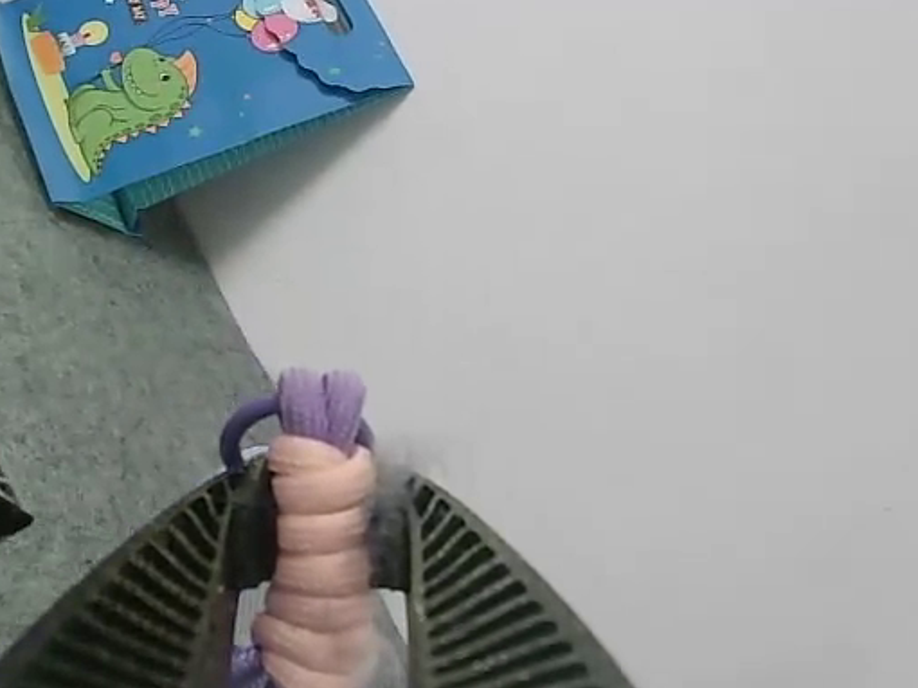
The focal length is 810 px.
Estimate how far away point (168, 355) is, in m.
0.551
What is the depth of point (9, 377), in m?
0.431
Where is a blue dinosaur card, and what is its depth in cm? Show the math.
Pixel: (202, 47)
Edge pixels: (21, 129), (368, 2)
Size in pixels = √((368 - 21)² + (129 - 2)²) = 370 px
Physical size ≈ 26.7 cm
Depth = focal length × physical size / size in pixels = 810 × 26.7 / 370 = 58.5 cm
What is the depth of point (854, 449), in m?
0.444
